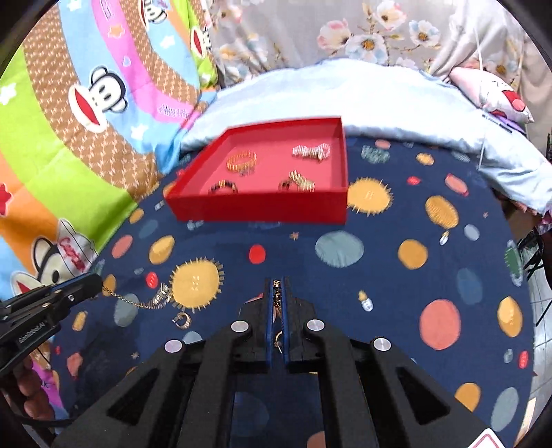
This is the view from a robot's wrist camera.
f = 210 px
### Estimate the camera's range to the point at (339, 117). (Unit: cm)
34.8 cm

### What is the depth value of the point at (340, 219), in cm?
23.1 cm

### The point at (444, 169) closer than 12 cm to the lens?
no

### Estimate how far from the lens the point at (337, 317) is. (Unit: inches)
6.7 in

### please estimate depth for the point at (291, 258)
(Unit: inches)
8.7 in

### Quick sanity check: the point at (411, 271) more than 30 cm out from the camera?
no

